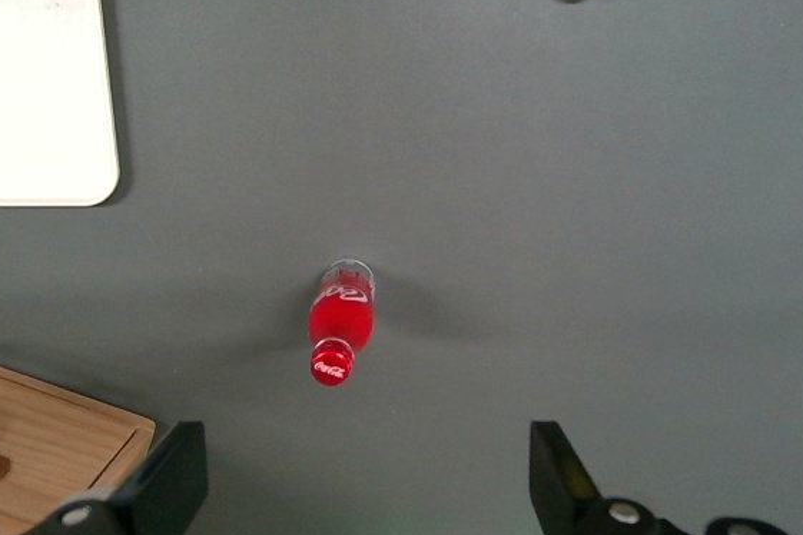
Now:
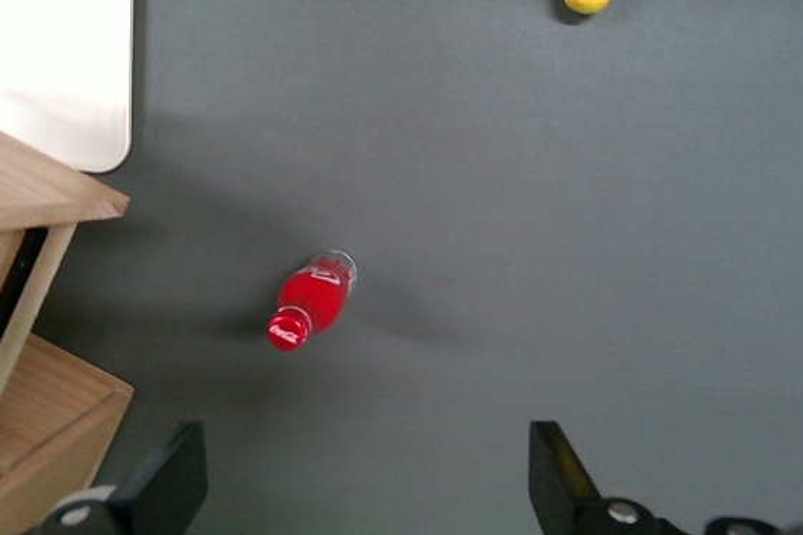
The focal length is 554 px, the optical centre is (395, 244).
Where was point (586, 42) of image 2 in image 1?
[589, 20]
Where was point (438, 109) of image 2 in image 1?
[444, 104]
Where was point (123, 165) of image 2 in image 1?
[114, 196]
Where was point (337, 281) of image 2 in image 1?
[364, 298]
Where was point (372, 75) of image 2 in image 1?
[372, 74]
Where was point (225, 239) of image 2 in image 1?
[234, 261]
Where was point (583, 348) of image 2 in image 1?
[606, 328]
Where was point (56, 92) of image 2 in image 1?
[29, 124]
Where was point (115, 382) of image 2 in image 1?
[135, 419]
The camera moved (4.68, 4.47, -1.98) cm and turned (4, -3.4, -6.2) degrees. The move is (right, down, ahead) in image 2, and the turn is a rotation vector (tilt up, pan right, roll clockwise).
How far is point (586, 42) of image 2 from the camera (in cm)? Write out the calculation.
Match in image 1: (589, 20)
Lens distortion: small
Corrected for the turn = (589, 20) rotated by (-4, 3.4, 6.2) degrees = (643, 83)
Parallax in x = 643 − 586 = 57 px
Pixels from centre = 643 − 395 = 248 px
Depth = (focal length × move right − pixels from centre × move ahead) ÷ parallax = (554 × 4.68 − 248 × (-1.98)) ÷ 57 = (2592.72 − (-491.04)) ÷ 57 = 3083.76 ÷ 57 = 54.1 cm
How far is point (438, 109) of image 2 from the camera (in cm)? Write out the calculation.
Match in image 1: (444, 104)
Lens distortion: small
Corrected for the turn = (444, 104) rotated by (-4, 3.4, 6.2) degrees = (489, 151)
Parallax in x = 489 − 438 = 51 px
Pixels from centre = 489 − 395 = 94 px
Depth = (focal length × move right − pixels from centre × move ahead) ÷ parallax = (554 × 4.68 − 94 × (-1.98)) ÷ 51 = (2592.72 − (-186.12)) ÷ 51 = 2778.84 ÷ 51 = 54.5 cm
